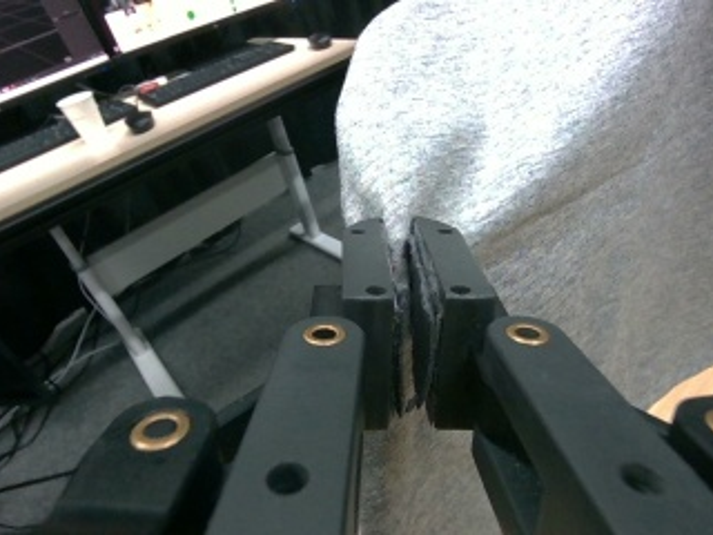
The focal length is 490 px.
[request] Is the gap between the camera and point (5, 259) smaller than 7.4 feet? Return JSON.
[reply] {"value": true}
[request] Next, the distance between point (163, 186) and point (52, 117). Report lengths in feet. Return JSON.
[reply] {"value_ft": 2.0}
[request] does point (515, 170) sit further than 0.84 feet away from the lens
Return JSON.
[reply] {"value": false}
[request] Please tell me whether point (455, 79) or point (333, 181) is farther from the camera. Return JSON.
[reply] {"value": "point (333, 181)"}
[request] what depth is point (123, 351) at
Report lengths in feet. Return JSON.
[reply] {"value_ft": 5.4}
[request] What's the distance to point (163, 186) from the camera position in feet? Return JSON.
[reply] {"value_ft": 6.2}
[request] depth from camera for point (52, 117)
Report lengths in feet. Return JSON.
[reply] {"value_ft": 4.2}
